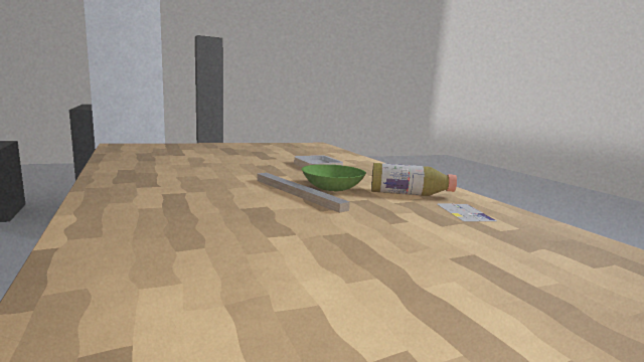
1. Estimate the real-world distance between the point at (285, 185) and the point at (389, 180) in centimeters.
18 cm.
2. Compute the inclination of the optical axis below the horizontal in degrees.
13 deg.
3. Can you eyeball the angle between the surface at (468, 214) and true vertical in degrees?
90 deg.
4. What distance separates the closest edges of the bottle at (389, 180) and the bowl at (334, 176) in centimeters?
1 cm.
